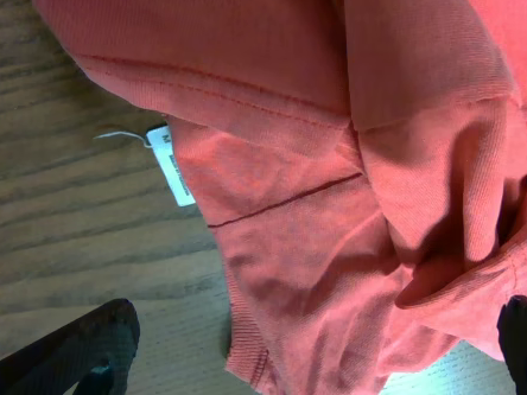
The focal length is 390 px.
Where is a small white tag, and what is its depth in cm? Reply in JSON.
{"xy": [159, 139], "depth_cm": 14.6}
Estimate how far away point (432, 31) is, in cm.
10.5
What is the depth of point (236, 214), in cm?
14.5
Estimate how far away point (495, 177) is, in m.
0.12
